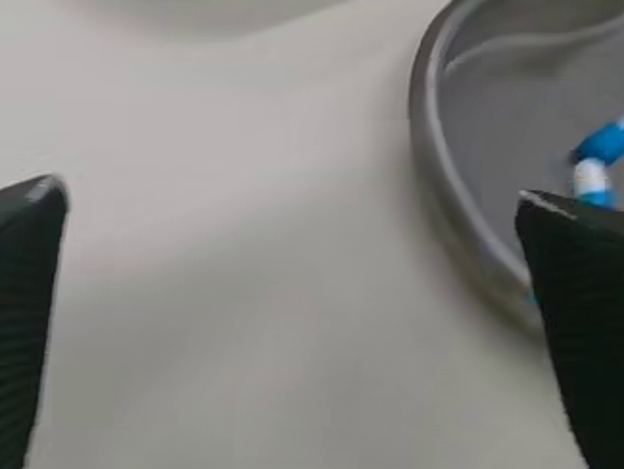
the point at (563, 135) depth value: 8.0 inches.
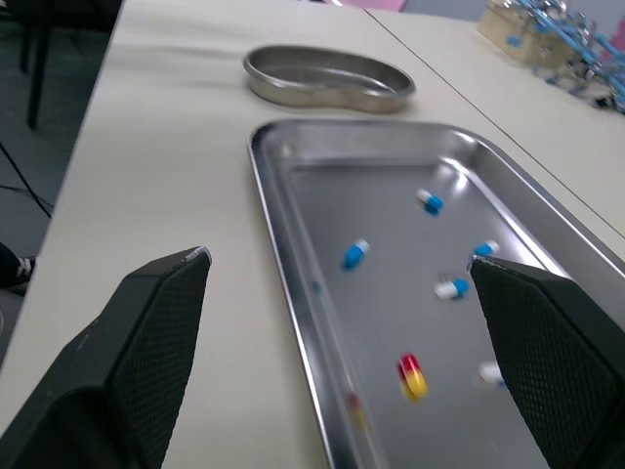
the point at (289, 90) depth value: 13.9 inches.
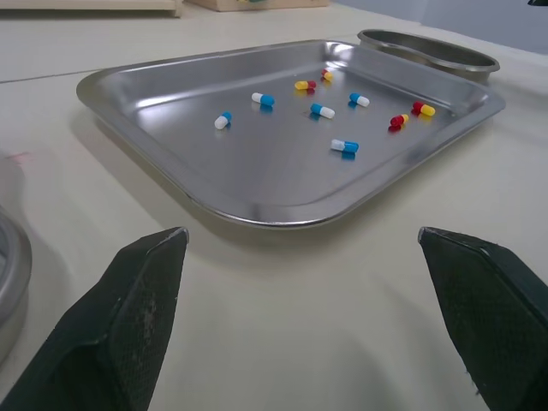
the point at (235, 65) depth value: 12.2 inches.
